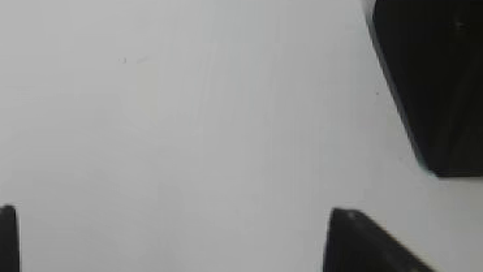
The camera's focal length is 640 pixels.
The bag at <474, 14> lies ahead of the gripper tips, along the gripper axis, by 0.234 metres.
The left/right gap between the gripper fingers and the bag at <474, 14> measures 0.165 metres to the right.
